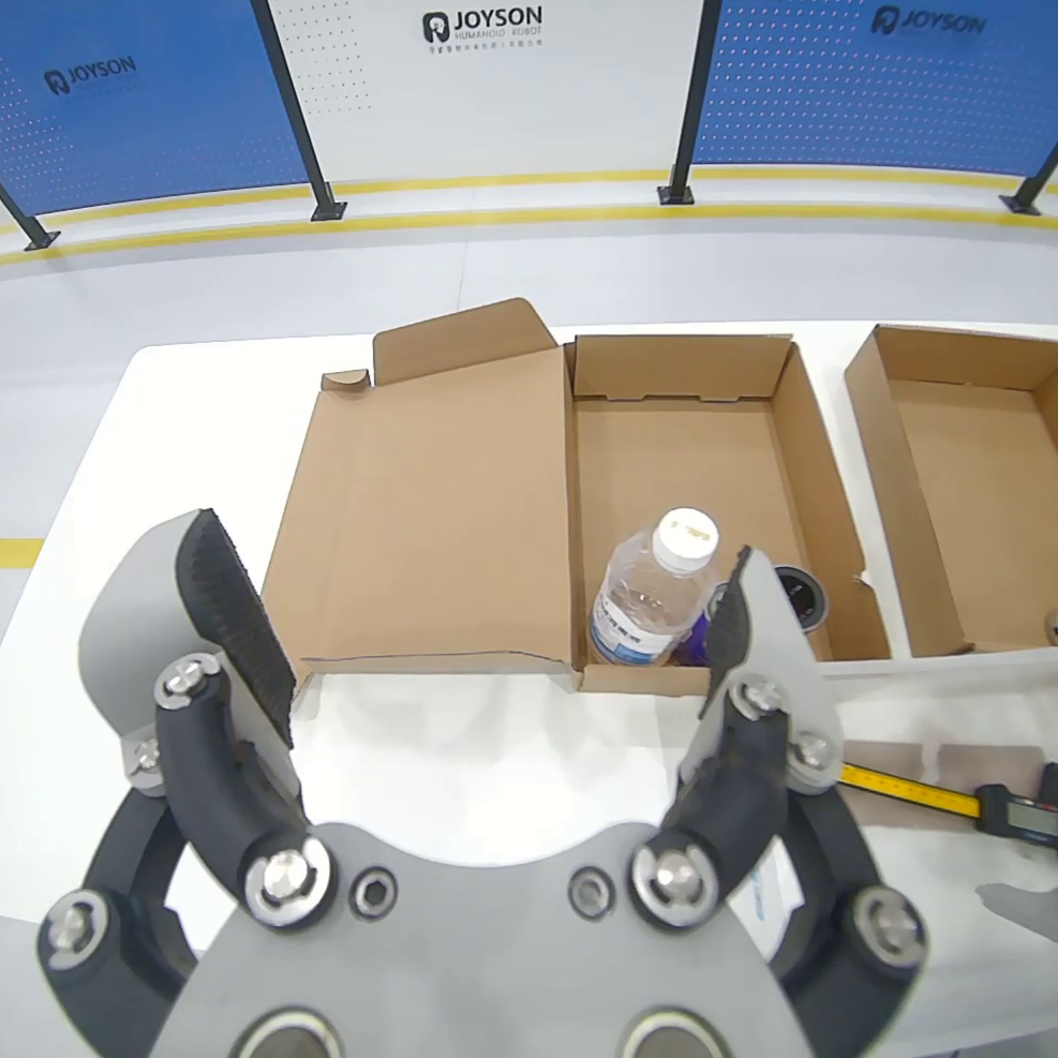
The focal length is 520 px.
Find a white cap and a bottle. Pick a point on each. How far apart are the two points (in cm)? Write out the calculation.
White cap: pixel (687, 537), depth ≈ 26.1 cm
Bottle: pixel (658, 580), depth ≈ 28.6 cm
Gap in the image plane ≈ 2.5 cm
Depth gap = 28.6 - 26.1 = 2.5 cm
Distance = sqrt(gap in the image plane^2 + depth gap^2) = sqrt(2.5^2 + 2.5^2) = 3.5 cm
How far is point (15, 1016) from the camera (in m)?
0.891
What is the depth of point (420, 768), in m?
0.387
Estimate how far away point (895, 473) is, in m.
0.429
